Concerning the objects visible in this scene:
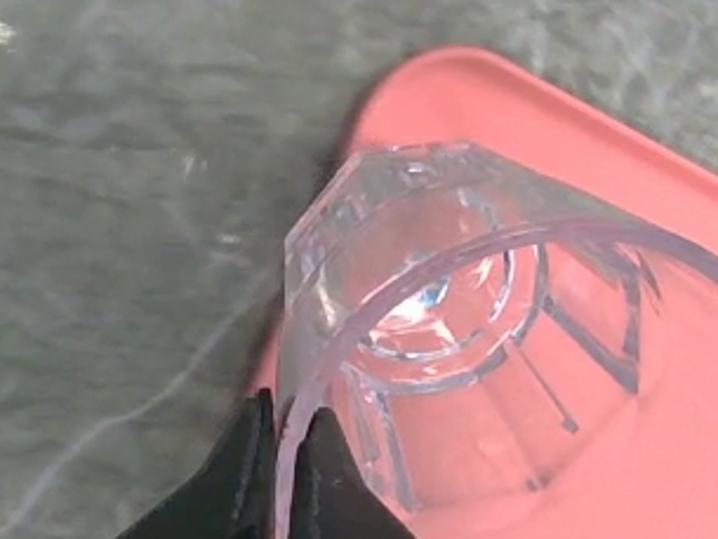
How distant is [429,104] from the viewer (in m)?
0.28

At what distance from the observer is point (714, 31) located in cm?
32.8

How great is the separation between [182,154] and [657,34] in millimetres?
169

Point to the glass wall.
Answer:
[526, 356]

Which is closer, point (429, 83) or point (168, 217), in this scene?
point (168, 217)

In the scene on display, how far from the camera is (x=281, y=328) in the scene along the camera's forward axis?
0.27 metres

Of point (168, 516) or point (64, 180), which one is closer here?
point (168, 516)

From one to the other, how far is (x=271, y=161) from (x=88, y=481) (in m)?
0.11

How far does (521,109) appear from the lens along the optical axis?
11.72 inches

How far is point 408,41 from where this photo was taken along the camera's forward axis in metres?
0.28

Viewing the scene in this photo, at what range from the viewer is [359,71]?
27.6 cm

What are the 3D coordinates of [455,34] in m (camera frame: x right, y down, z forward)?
(0.029, -0.072, 0.287)

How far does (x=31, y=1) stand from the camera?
0.23 meters

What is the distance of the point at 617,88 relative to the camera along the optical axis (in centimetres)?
31.6

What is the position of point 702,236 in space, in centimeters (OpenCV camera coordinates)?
(12.6, -1.2, 34.1)

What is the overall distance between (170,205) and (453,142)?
9.0 cm

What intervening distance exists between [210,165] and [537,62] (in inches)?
4.45

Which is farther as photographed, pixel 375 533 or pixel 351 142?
pixel 351 142
